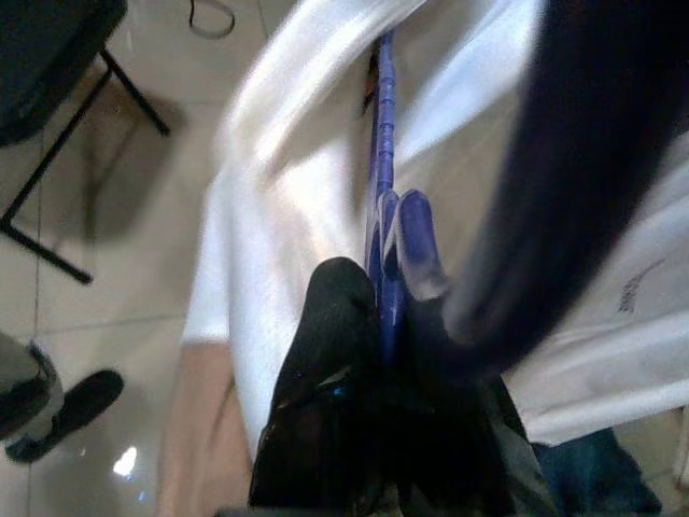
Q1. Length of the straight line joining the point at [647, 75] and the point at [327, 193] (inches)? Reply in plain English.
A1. Roughly 3.8 inches.

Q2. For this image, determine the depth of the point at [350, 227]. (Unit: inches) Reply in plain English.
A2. 5.6 inches from the camera.

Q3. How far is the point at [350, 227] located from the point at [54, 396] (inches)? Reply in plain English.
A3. Straight line: 22.3 inches.

